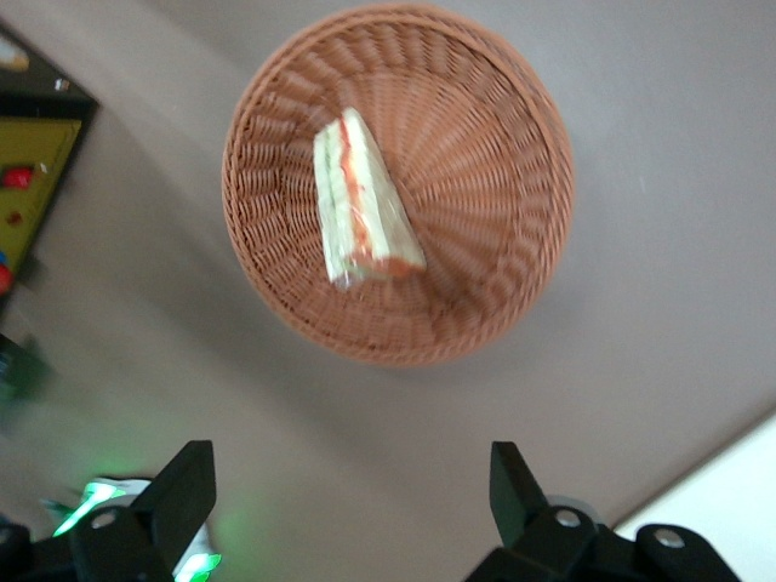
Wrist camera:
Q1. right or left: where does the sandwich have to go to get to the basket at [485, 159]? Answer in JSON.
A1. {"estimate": "right"}

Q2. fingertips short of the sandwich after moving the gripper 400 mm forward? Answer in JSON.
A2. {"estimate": false}

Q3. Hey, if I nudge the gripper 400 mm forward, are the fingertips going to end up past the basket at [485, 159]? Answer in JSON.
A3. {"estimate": true}

